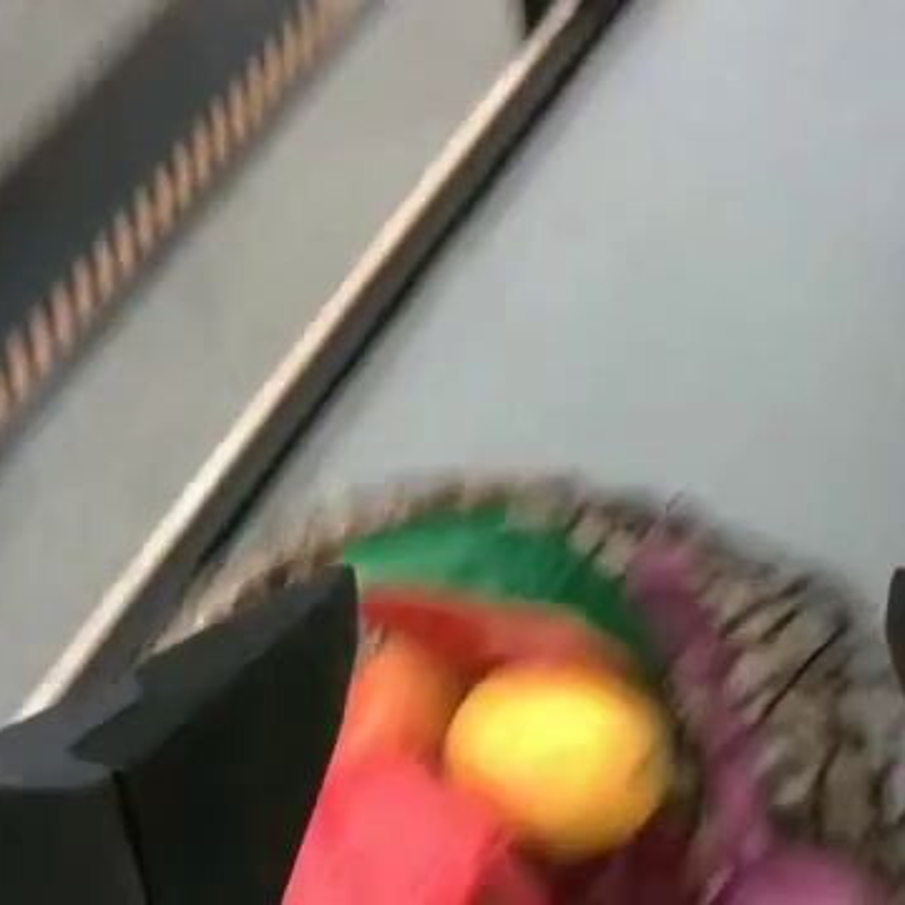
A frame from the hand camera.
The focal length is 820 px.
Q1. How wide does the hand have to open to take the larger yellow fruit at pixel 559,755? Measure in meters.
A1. 0.064

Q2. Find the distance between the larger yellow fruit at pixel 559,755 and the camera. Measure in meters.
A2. 0.234

